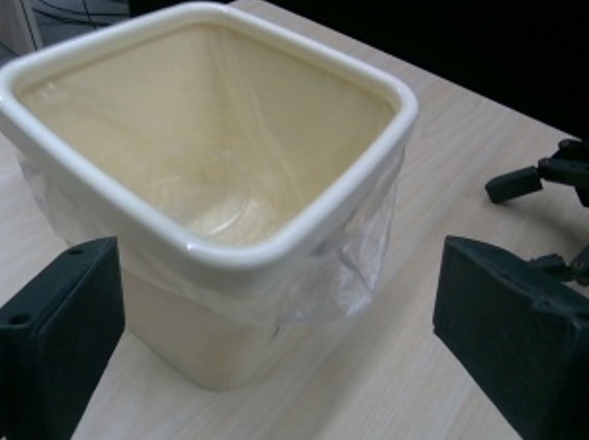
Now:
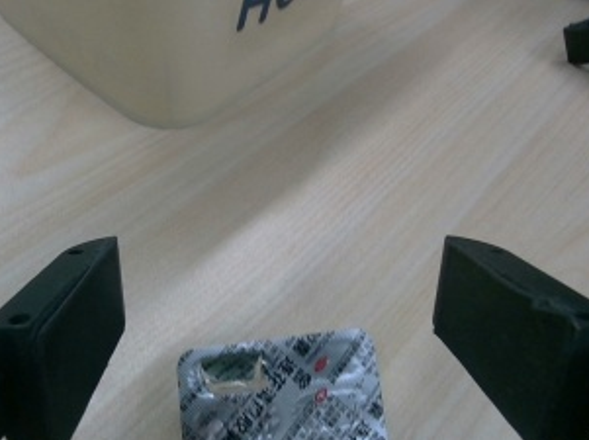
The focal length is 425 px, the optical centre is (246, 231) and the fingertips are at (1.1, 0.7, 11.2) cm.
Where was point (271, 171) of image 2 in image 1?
[299, 422]
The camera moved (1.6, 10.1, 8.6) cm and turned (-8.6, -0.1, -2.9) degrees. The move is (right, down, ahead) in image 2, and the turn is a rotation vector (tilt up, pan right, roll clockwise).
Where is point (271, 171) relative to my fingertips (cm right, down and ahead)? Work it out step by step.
Same point in image 1: (299, 422)
Lens distortion: small
With the camera's turn undone = (299, 422) rotated by (8.6, 0.1, 2.9) degrees = (289, 352)
Shift in y = 352 - 171 = 181 px
Pixels from centre = 352 - 231 = 121 px
Depth = (focal length * move down - pixels from centre * move ahead) / shift = (425 * 10.1 - 121 * 8.6) / 181 = (4292.5 - 1040.6) / 181 = 3251.9 / 181 = 18.0 cm
Right of the camera = (x - centre x) * depth / focal length = (271 - 246) * 18.0 / 425 = 1.1 cm
Down from the camera = (y - centre y) * depth / focal length = (171 - 231) * 18.0 / 425 = -2.5 cm
Offset = (right, down, depth) - fingertips = (1.1, -2.5, 18.0) - (1.1, 0.7, 11.2) = (0.0, -3.2, 6.8) cm
Between the fingers? no
